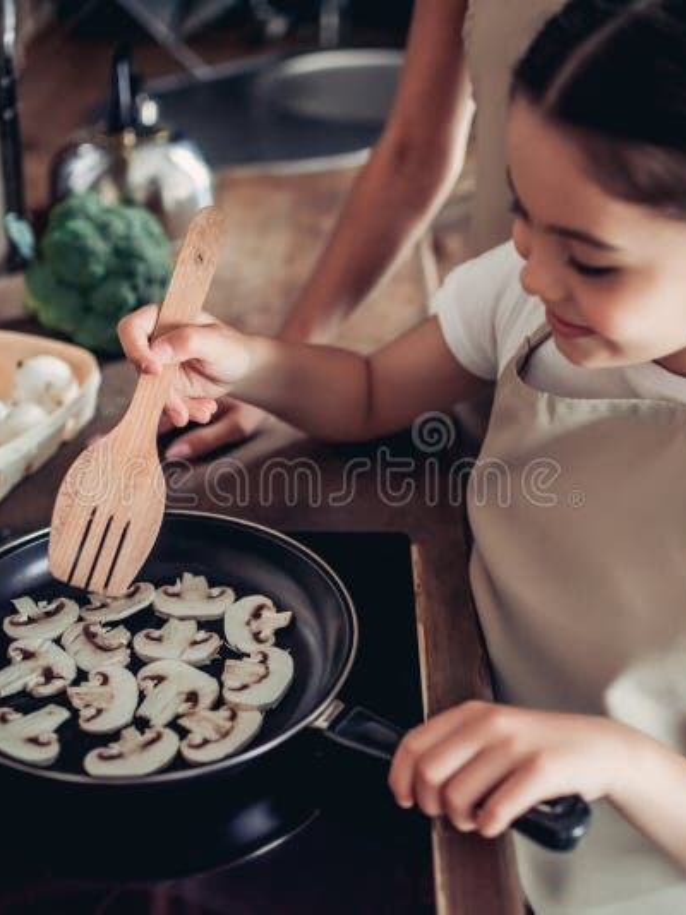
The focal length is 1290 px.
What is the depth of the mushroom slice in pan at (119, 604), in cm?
96.4
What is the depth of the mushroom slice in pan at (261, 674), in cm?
89.2
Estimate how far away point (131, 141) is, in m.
1.571
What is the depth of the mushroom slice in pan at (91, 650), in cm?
91.8
